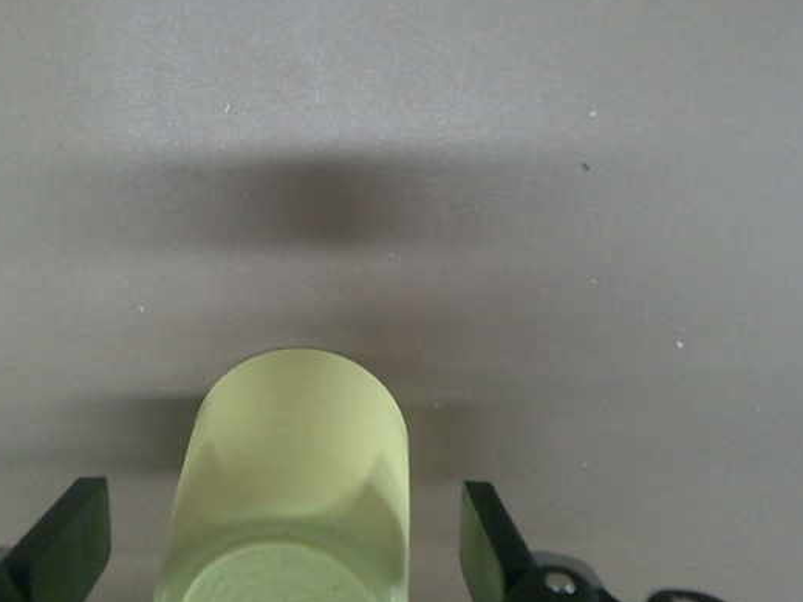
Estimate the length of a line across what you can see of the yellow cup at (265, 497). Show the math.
Real size ≈ 6.0 cm
Endpoints: (175, 497), (407, 497)
Size in pixels = 407 - 175 = 232 px
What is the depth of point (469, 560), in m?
0.139
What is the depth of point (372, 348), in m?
0.202
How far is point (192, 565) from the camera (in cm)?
12.5
